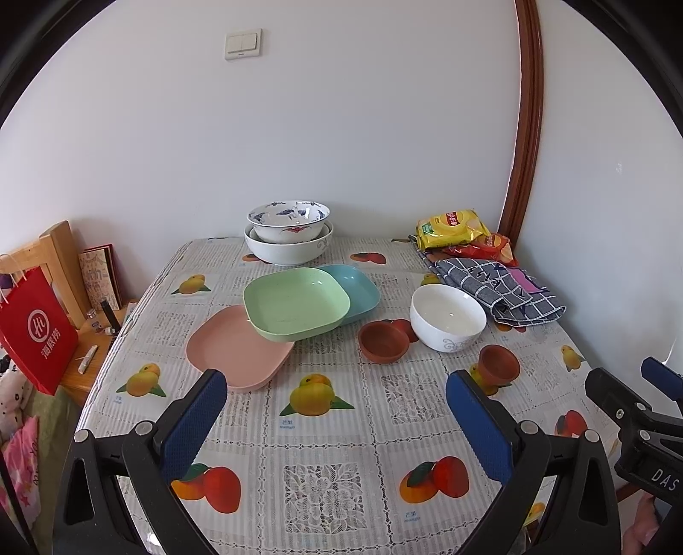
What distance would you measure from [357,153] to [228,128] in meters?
0.330

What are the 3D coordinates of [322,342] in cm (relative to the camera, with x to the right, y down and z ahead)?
(-2.2, 6.6, 38.4)

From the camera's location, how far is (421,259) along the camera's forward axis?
61.7 centimetres

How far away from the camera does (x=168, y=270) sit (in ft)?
1.694

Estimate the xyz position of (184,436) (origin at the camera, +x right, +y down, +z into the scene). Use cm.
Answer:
(-5.1, 4.6, 6.8)

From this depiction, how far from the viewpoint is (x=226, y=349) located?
1.146 feet

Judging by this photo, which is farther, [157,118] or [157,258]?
[157,258]

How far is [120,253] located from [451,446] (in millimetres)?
961

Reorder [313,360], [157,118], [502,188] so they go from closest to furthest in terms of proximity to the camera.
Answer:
[313,360], [157,118], [502,188]

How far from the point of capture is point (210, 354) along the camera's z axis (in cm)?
33.6

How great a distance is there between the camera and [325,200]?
0.644 m

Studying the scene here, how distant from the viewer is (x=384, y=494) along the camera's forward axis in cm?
21.0

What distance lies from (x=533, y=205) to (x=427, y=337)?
0.643 meters

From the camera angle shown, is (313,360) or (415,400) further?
(313,360)

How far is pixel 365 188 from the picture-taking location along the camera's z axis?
63.8 centimetres

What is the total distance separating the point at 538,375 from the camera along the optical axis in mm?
327

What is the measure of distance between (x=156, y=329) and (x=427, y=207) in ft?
2.346

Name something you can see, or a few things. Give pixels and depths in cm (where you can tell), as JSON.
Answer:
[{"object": "blue plate", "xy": [357, 288], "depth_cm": 47.6}, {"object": "red paper bag", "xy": [36, 329]}, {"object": "folded checked cloth", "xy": [500, 285], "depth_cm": 48.9}, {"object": "pink plate", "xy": [237, 348], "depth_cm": 35.2}, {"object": "green plate", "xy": [296, 302], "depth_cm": 40.4}, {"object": "wooden chair", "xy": [51, 256]}]
